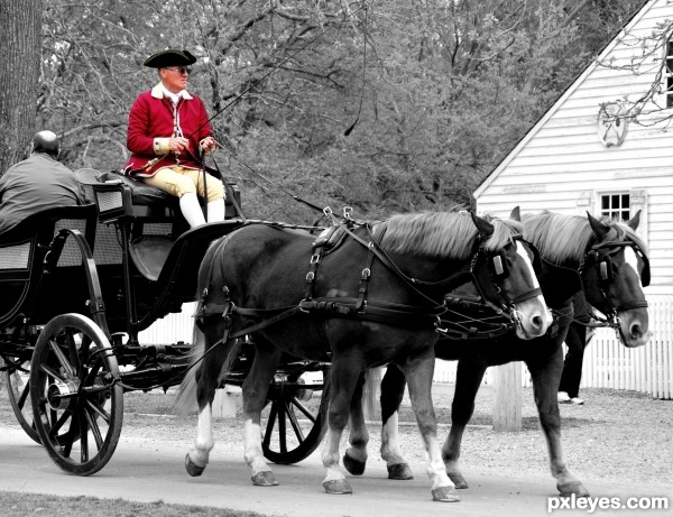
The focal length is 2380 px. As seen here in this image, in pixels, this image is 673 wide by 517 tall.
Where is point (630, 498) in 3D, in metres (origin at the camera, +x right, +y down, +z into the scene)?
(2.00, 1.63, 16.16)

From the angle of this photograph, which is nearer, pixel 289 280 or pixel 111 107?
pixel 289 280

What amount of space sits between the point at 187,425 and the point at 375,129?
1096 inches

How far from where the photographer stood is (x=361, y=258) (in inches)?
666

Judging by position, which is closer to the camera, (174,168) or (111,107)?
(174,168)

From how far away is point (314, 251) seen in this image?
684 inches

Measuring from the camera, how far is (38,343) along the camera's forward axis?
63.6 feet

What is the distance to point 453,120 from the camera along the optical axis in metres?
59.3

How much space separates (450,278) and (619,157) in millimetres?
32503

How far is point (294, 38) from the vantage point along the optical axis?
157 feet

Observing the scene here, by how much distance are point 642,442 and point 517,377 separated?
5.27 ft

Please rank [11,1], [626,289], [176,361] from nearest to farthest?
[626,289] → [176,361] → [11,1]

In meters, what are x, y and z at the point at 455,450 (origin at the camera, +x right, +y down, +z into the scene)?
(0.88, 1.41, 17.45)

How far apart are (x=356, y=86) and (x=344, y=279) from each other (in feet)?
109

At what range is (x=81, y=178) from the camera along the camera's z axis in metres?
21.6

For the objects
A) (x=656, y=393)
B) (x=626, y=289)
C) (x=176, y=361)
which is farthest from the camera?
(x=656, y=393)

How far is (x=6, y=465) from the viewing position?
65.6ft

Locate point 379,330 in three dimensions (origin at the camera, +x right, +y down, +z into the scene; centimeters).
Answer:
(29, 49, 1617)

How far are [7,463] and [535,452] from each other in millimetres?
5263

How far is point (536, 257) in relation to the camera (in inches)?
659

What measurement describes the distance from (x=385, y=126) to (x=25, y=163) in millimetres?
34903

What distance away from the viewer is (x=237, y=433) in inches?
1036

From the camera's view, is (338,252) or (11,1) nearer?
(338,252)
